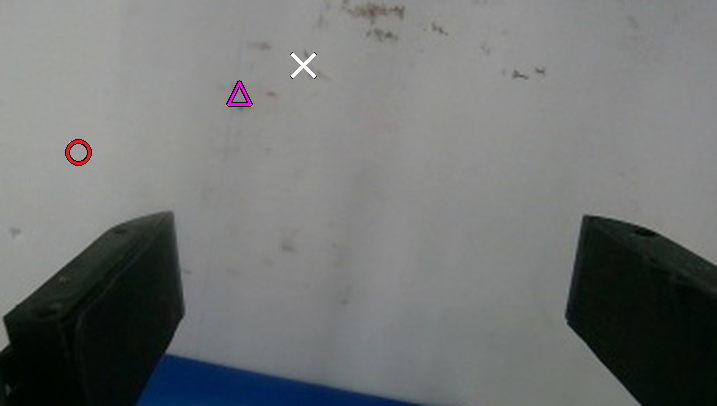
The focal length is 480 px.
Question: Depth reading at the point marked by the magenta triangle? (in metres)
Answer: About 0.239 m.

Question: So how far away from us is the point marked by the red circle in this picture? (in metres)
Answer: About 0.247 m.

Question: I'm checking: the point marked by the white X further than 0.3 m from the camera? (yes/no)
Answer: No.

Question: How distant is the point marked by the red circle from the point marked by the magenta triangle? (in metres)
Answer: About 0.095 m.

